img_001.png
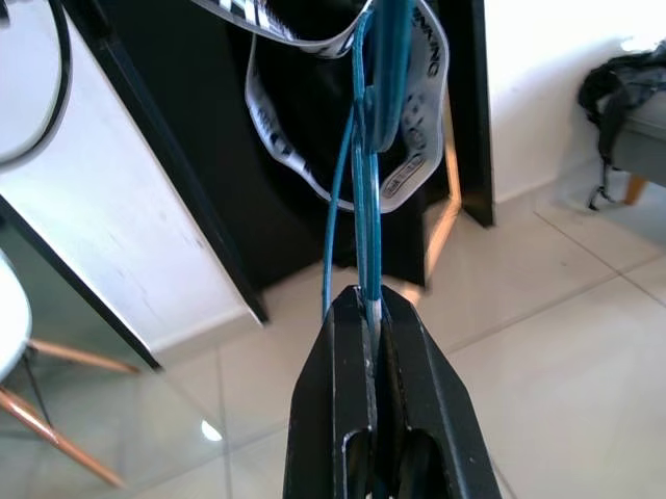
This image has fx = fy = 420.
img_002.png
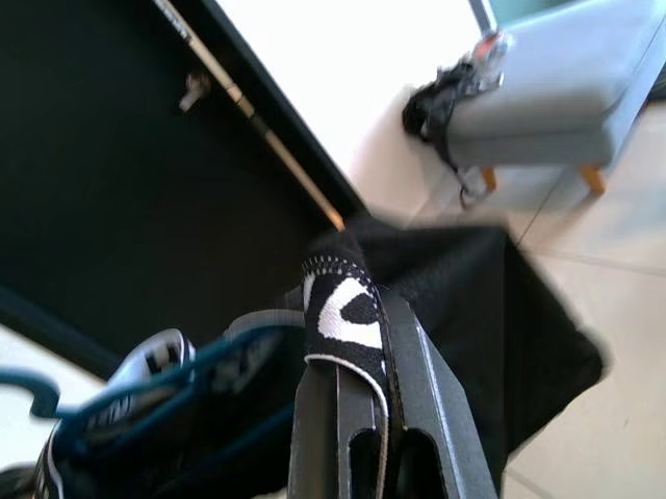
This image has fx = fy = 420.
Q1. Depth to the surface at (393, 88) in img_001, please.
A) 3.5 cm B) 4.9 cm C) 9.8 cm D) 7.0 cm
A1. D)

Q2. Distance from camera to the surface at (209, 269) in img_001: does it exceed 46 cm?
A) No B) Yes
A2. B)

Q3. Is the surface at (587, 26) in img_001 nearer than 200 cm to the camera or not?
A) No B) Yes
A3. B)

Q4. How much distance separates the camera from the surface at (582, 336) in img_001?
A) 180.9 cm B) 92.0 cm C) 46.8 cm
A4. B)

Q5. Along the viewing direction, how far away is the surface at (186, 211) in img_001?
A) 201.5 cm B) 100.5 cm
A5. B)

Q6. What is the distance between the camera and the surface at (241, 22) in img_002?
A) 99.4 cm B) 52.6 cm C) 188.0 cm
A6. A)

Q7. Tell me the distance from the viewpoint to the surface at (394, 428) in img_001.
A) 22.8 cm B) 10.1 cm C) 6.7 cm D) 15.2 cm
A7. C)

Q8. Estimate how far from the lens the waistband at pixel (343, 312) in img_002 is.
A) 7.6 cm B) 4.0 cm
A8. A)

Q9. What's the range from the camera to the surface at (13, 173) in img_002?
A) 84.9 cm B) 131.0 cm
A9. A)

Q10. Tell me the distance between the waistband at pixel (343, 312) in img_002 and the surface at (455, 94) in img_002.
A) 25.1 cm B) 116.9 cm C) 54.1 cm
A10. B)

